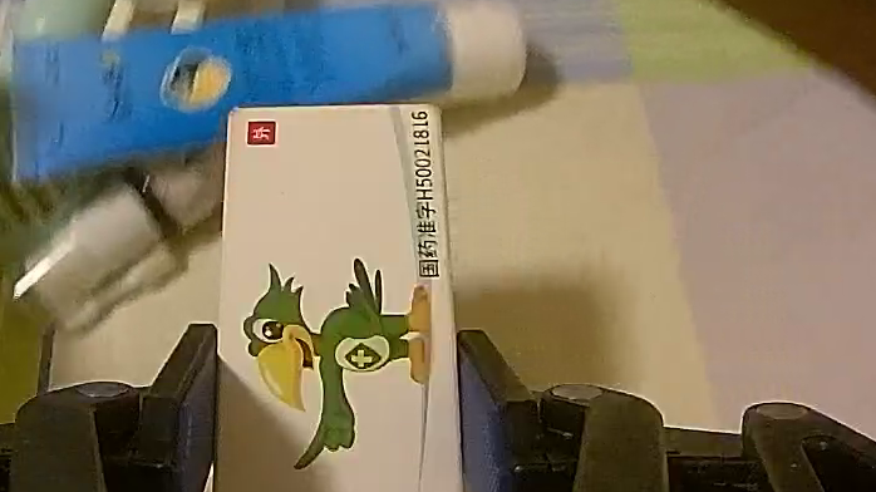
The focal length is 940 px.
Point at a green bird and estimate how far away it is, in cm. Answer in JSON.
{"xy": [363, 336], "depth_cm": 13.1}
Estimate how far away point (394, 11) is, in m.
0.255
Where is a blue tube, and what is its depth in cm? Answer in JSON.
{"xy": [90, 104], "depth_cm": 24.3}
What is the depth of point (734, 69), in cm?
26.8
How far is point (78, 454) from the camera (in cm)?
8.3
